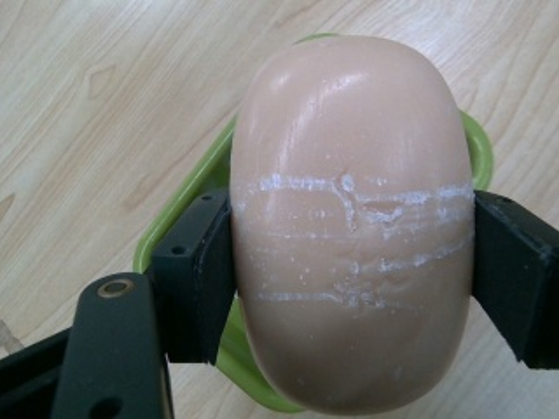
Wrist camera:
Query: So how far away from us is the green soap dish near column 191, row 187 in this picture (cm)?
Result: Around 15.2 cm.
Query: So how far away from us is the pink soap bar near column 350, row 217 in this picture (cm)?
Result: Around 6.9 cm.
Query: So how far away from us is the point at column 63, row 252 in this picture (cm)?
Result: Around 20.3 cm.
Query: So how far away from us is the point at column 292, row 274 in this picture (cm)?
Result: Around 7.2 cm.
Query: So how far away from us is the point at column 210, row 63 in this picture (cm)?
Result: Around 19.7 cm.
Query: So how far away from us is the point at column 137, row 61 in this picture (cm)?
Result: Around 20.6 cm.
